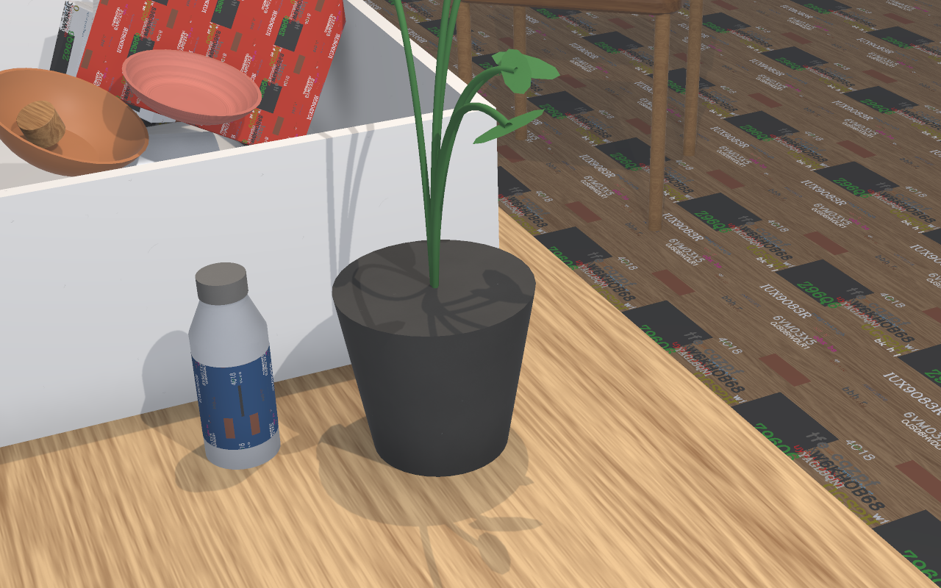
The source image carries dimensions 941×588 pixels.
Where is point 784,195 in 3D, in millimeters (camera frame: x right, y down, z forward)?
(639, -201, 2842)

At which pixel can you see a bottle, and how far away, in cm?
[232,370], 83.5 cm

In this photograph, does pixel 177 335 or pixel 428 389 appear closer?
pixel 428 389

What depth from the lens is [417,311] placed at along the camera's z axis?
32.02 inches

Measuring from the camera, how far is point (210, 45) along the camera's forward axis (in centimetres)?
116.3

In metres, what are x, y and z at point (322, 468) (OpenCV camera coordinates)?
(-0.092, 0.108, 0.867)

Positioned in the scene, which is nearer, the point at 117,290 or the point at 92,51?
the point at 117,290

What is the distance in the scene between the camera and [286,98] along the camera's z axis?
1.183 m

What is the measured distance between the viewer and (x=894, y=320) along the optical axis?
2.388 m

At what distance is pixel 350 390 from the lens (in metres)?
0.945

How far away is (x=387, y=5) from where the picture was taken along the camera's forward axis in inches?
159.87

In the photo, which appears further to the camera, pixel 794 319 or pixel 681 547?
pixel 794 319

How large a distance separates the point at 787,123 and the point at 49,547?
2.618m

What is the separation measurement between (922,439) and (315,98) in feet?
4.131

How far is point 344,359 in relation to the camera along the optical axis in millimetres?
971

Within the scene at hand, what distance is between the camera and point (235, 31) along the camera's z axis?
3.816 feet

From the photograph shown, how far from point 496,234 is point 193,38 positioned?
353 millimetres

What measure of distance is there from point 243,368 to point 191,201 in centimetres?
11.7
